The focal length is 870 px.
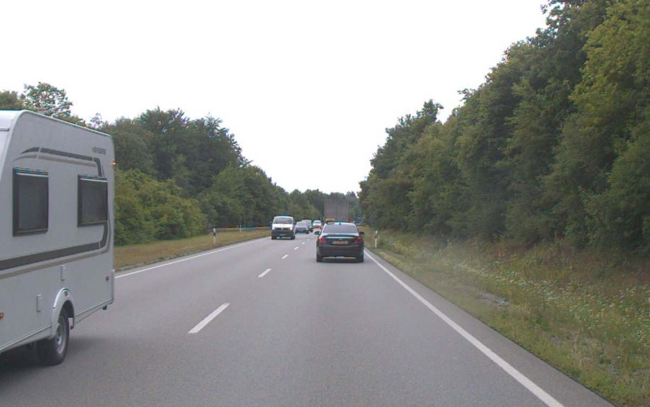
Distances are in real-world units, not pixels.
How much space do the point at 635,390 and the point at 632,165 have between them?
12688 mm

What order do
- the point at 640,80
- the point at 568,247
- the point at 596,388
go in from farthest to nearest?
the point at 568,247 > the point at 640,80 > the point at 596,388

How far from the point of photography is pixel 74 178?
9.65 meters

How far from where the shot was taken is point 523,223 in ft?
102

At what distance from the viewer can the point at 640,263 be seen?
20237 mm

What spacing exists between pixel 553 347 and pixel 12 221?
246 inches

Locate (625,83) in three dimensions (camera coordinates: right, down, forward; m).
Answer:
(7.88, -3.00, 22.61)

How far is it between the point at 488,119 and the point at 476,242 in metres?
6.79

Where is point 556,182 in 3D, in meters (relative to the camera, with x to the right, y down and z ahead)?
(6.75, -0.59, 25.12)

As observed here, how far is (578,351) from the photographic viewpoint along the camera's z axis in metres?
10.5

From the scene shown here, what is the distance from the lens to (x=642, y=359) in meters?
10.1

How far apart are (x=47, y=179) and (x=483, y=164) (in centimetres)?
2895

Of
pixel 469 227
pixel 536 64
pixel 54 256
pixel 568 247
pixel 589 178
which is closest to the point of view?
pixel 54 256

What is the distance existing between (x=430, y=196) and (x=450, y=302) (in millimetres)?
38185

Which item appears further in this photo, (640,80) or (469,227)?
(469,227)

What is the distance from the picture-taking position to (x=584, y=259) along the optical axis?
23.8 metres

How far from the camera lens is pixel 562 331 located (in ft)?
40.5

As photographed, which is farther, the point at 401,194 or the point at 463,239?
the point at 401,194

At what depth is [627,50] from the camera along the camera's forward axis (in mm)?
21899

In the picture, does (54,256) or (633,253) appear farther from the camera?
(633,253)

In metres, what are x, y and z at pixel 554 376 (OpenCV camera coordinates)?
(2.32, 1.67, 8.71)

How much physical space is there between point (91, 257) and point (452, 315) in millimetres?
6532

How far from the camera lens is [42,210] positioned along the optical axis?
8.84 meters
